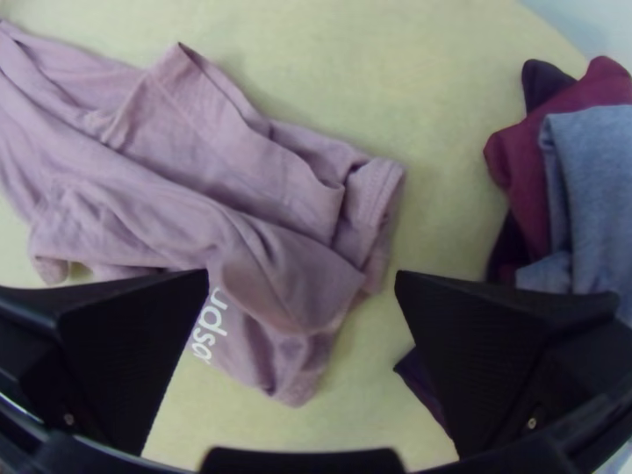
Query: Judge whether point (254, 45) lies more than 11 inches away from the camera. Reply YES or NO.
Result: NO
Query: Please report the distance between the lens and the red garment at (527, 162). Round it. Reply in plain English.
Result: That's 5 inches.
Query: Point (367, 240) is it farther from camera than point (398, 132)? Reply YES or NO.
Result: NO
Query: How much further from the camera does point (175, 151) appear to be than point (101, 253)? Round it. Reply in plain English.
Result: Around 1 inch, I think.
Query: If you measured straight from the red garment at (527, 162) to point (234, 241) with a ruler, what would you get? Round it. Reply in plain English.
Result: Approximately 6 inches.
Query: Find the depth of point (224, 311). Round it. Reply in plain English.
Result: Around 6 inches.
